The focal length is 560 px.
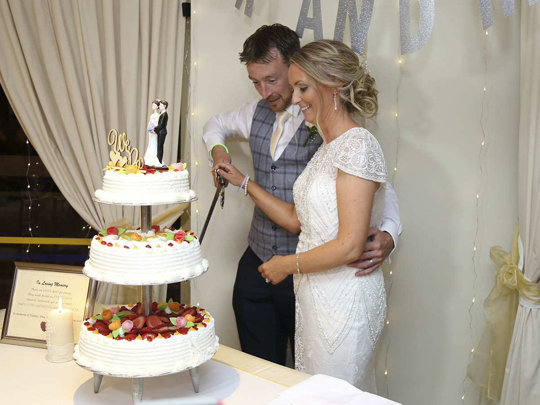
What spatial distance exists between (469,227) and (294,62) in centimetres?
118

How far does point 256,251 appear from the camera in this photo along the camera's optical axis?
2.52m

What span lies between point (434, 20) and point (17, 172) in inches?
93.7

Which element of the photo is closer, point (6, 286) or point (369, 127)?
point (369, 127)

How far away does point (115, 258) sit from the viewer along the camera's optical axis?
1.44 m

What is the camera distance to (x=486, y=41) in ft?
7.89

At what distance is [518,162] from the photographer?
240 centimetres

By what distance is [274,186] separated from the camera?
239cm

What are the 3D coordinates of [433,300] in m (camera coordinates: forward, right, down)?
(2.62, 0.78, 0.47)

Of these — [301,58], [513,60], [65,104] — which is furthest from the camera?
[65,104]

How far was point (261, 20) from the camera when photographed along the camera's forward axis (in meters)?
2.77

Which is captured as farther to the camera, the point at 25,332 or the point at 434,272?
the point at 434,272

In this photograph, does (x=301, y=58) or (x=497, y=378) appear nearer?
(x=301, y=58)

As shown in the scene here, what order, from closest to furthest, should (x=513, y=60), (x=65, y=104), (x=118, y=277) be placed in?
(x=118, y=277), (x=513, y=60), (x=65, y=104)

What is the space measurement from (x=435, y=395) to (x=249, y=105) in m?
1.65

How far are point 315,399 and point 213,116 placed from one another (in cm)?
176

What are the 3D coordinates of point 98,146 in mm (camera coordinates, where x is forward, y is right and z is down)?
(2945, -892, -289)

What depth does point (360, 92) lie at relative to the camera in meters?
1.95

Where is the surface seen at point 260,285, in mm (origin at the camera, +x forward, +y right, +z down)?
(2524, -43, 373)

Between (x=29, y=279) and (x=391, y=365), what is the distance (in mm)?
1691

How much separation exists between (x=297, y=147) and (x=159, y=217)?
2.90ft

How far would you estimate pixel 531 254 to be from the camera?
7.08ft

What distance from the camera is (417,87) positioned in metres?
2.52
